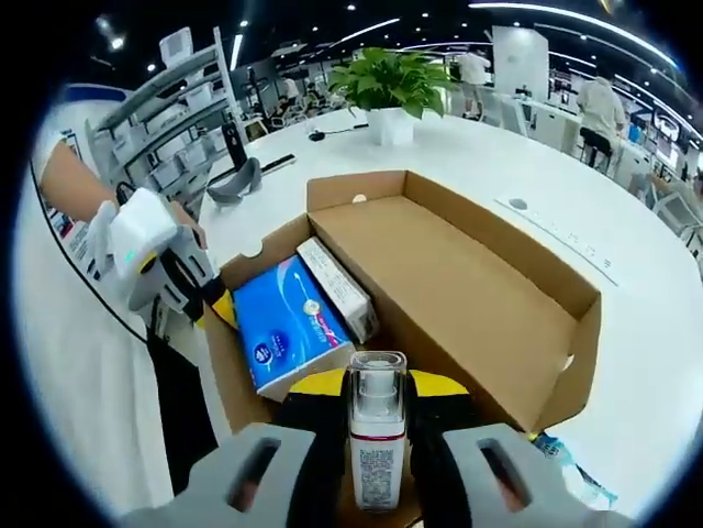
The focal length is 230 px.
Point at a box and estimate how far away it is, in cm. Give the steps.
Location: (349, 299)
Opposite edges: (328, 296), (353, 279)
Size in the image = sqrt((353 - 328)^2 + (296 - 279)^2) = 30 px
Actual size: about 2.8 cm
Depth = focal length * actual size / size in the image = 230 * 2.8 / 30 = 21.5 cm
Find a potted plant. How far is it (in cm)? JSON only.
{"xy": [391, 85], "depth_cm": 47.3}
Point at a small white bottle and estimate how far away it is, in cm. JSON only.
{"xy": [377, 406], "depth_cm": 8.7}
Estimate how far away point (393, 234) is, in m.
0.239
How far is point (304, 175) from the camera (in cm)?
58.2
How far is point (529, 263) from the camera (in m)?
0.202
